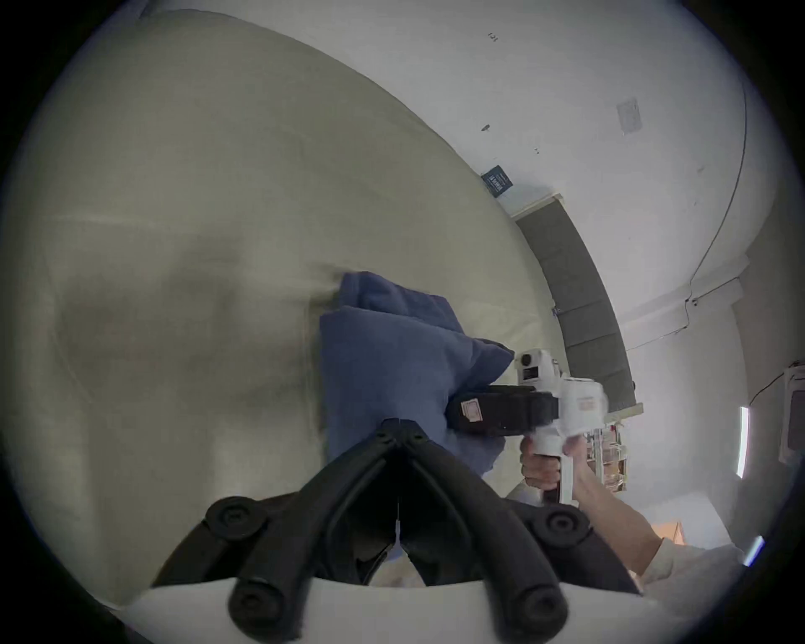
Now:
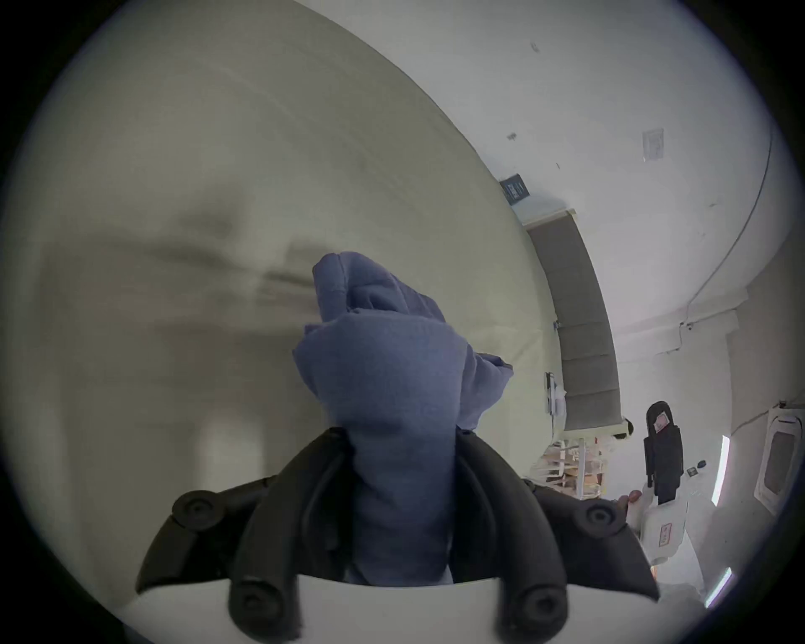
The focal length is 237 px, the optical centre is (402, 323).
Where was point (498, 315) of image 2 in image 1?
[477, 291]
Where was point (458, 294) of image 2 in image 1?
[420, 262]
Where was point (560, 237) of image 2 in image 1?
[549, 223]
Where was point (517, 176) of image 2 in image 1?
[498, 168]
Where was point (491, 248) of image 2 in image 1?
[466, 228]
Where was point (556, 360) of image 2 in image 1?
[558, 346]
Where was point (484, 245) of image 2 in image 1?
[457, 224]
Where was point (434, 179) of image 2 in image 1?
[394, 161]
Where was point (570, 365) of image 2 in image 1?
[574, 352]
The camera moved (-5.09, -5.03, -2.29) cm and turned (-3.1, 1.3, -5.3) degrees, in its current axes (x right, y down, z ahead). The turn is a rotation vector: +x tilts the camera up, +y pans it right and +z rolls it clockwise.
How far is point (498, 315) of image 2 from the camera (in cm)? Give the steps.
Match in image 1: (477, 291)
Lens distortion: small
With the camera's turn undone = (477, 291) rotated by (3.1, -1.3, 5.3) degrees = (475, 285)
Shift in y = 285 - 315 = -30 px
Pixels from centre = 285 - 323 = -38 px
Depth = (focal length * move down - pixels from centre * move ahead) / shift = (237 * (-5.03) - (-38) * (-2.29)) / (-30) = (-1192.11 - 87.02) / (-30) = -1279.13 / (-30) = 42.6 cm
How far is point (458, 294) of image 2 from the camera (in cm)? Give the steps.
Match in image 1: (420, 262)
Lens distortion: small
With the camera's turn undone = (420, 262) rotated by (3.1, -1.3, 5.3) degrees = (421, 250)
Shift in y = 250 - 294 = -44 px
Pixels from centre = 250 - 323 = -73 px
Depth = (focal length * move down - pixels from centre * move ahead) / shift = (237 * (-5.03) - (-73) * (-2.29)) / (-44) = (-1192.11 - 167.17) / (-44) = -1359.28 / (-44) = 30.9 cm
